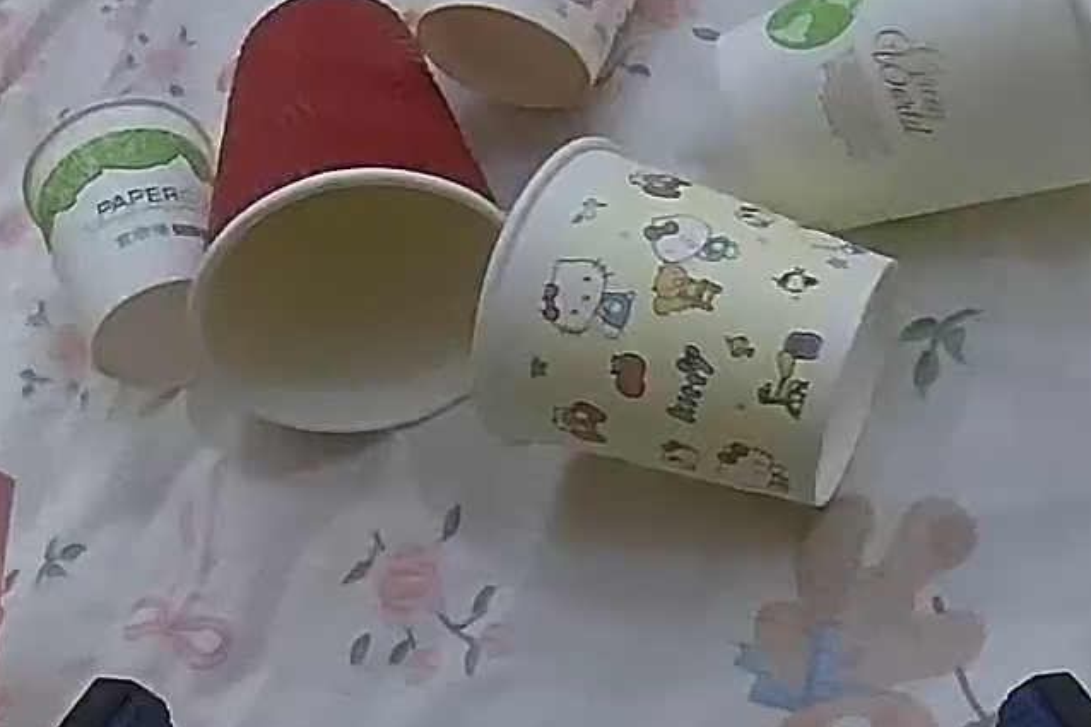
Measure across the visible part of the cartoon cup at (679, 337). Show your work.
Physical size: about 5.6 cm
Edge pixels: (638, 463), (726, 197)
Size in the image = sqrt((726 - 638)^2 + (463 - 197)^2) = 280 px
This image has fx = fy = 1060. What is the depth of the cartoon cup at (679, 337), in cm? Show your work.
Depth = focal length * physical size / size in the image = 1060 * 5.6 / 280 = 21.2 cm
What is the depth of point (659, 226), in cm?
20.2
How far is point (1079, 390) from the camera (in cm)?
20.9
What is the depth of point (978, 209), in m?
0.23
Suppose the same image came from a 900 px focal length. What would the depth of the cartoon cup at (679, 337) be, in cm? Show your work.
Depth = focal length * physical size / size in the image = 900 * 5.6 / 280 = 18.0 cm
